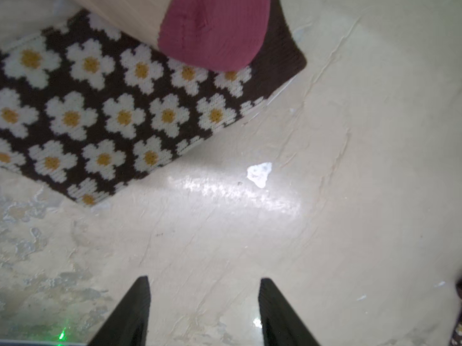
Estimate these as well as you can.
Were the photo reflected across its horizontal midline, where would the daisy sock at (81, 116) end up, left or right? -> left
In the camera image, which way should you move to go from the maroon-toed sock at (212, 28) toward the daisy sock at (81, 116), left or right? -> left
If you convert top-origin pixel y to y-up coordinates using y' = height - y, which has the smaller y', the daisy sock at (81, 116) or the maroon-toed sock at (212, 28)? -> the daisy sock
